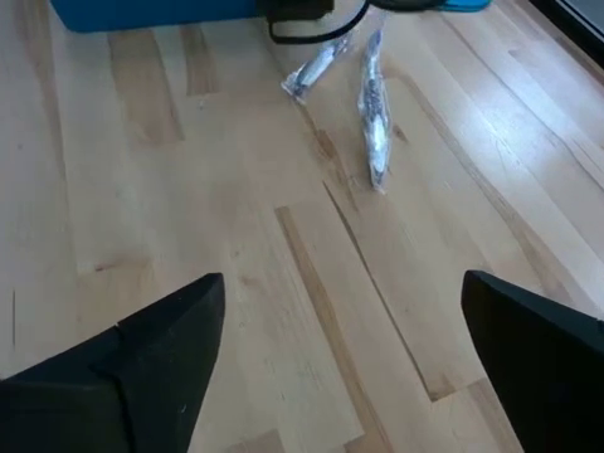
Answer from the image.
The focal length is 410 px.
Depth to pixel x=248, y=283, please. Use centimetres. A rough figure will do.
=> Roughly 26 cm from the viewpoint.
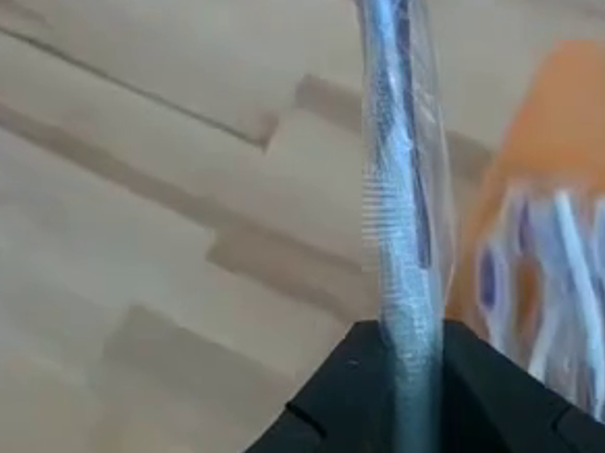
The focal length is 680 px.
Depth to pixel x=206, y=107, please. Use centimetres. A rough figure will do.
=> Roughly 32 cm from the viewpoint.
